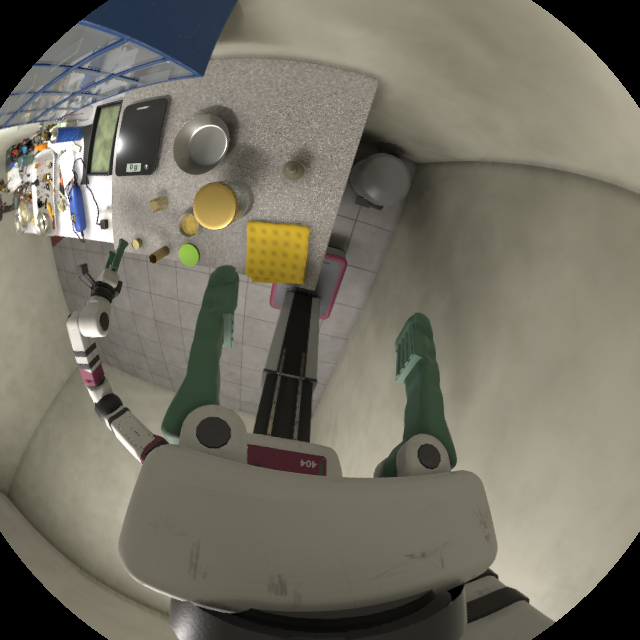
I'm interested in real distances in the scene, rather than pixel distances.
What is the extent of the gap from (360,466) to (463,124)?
4.660 feet

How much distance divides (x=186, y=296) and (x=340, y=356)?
138.1cm

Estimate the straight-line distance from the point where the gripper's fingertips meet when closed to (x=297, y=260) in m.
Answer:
0.454

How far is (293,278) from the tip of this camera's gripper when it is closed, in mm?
471

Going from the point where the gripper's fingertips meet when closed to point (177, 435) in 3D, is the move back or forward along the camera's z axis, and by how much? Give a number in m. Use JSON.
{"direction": "back", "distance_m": 0.086}

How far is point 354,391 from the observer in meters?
1.416

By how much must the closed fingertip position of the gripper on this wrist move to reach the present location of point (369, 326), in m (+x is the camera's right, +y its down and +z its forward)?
(0.310, 0.048, 1.303)

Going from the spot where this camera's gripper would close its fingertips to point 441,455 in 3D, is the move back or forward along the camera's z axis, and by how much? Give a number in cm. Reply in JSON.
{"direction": "back", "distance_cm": 7.6}

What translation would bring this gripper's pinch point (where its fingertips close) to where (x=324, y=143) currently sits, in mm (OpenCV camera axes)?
(8, -383, 271)

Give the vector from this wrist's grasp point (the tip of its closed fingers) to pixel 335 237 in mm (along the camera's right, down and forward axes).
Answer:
(94, -508, 1244)

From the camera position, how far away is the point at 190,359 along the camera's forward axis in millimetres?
69

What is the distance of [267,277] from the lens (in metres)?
0.590

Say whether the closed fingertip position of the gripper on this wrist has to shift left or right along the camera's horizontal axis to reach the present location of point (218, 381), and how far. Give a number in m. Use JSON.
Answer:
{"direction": "left", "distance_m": 0.039}

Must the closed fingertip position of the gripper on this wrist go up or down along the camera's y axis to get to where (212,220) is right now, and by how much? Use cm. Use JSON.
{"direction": "up", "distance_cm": 19.1}

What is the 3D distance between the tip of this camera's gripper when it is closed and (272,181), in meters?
0.464

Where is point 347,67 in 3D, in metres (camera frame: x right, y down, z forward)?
(0.060, -0.548, 0.282)

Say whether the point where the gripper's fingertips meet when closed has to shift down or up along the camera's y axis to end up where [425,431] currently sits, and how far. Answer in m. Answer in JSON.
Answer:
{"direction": "down", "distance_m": 0.047}

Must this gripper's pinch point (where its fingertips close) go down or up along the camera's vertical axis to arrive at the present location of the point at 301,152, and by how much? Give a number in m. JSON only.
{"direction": "up", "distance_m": 0.366}

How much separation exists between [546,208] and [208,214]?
0.764 metres

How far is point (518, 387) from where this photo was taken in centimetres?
35.9
